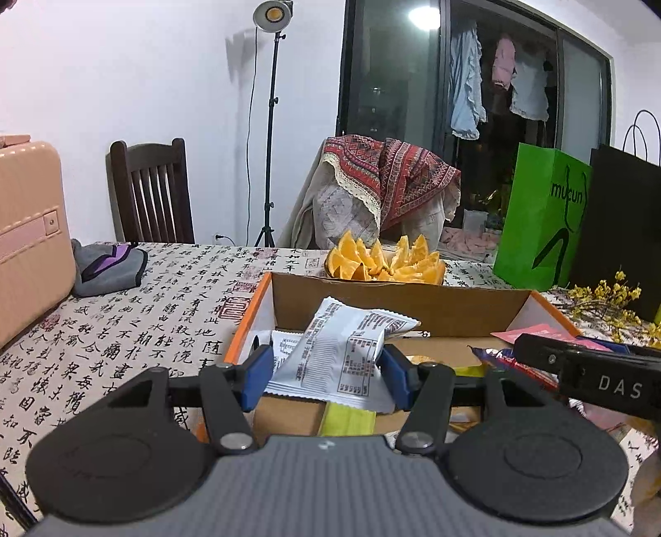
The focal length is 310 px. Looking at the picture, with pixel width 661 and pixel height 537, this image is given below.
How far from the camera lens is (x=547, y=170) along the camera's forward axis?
1.327 feet

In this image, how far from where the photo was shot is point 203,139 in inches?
46.43

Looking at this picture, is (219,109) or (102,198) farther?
(219,109)

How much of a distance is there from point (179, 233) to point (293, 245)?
16.96 inches

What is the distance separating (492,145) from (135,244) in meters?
3.063

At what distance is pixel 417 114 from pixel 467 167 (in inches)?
47.69

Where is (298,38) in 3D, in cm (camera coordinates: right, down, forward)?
(-16.7, -132.7, 135.1)

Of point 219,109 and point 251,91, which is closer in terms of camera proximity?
point 219,109

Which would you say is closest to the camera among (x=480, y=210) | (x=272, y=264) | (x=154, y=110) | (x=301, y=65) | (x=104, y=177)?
(x=272, y=264)

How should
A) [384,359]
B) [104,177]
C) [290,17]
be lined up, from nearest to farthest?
[384,359] < [104,177] < [290,17]

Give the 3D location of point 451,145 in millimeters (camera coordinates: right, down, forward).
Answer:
(1038, -1092, 2285)

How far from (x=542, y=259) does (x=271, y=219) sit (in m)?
1.437

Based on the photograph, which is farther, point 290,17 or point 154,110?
point 290,17

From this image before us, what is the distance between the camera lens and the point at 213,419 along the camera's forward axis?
67 millimetres

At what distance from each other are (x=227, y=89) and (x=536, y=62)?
279.1 cm

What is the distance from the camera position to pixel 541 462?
0.043 m

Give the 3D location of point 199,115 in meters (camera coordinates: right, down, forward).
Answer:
(-0.539, -0.673, 1.096)

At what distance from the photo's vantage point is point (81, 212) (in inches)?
20.41

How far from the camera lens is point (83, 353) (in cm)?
25.2

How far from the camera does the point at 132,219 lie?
0.665 m

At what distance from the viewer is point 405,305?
1.095ft

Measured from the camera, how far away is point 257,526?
0.036 m

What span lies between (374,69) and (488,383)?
2.012 meters
